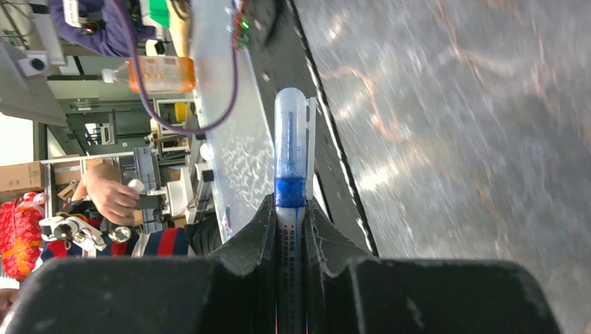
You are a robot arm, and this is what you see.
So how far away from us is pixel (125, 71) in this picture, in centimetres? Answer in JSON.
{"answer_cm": 67.4}

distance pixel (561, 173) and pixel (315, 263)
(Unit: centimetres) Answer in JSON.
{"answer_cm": 10.4}

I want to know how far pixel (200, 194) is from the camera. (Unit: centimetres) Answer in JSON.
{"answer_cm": 78.5}

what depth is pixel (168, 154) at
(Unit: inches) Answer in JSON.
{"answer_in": 144.9}

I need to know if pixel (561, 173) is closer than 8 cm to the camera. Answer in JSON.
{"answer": false}

